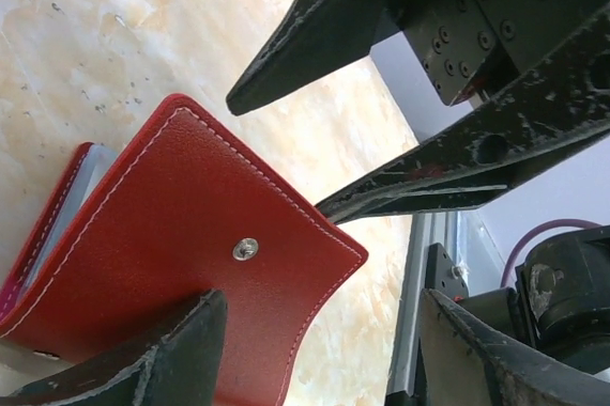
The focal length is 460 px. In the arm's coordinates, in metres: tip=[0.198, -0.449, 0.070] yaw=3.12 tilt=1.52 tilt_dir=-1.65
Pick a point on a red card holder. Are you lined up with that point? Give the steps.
Red card holder: pixel (191, 207)
Going straight down, the gripper lands at: (272, 317)
Gap right in the picture ≈ -0.049 m
Gap up in the picture ≈ 0.010 m
Picture right, in the arm's axes = (cos(yaw), sin(yaw)) = (cos(3.12), sin(3.12)) = (-1.000, 0.022)
Picture up, in the arm's axes = (-sin(yaw), cos(yaw)) = (-0.022, -1.000)
Move = gap right * picture right + gap up * picture up = -0.049 * (-1.000, 0.022) + 0.010 * (-0.022, -1.000) = (0.049, -0.011) m
Target = tip + move = (0.198, -0.449) + (0.049, -0.011) = (0.247, -0.460) m
Length of the move = sqrt(0.049^2 + (-0.011)^2) = 0.050 m
Lined up (within 0.02 m)? 0.050 >= 0.02, so no
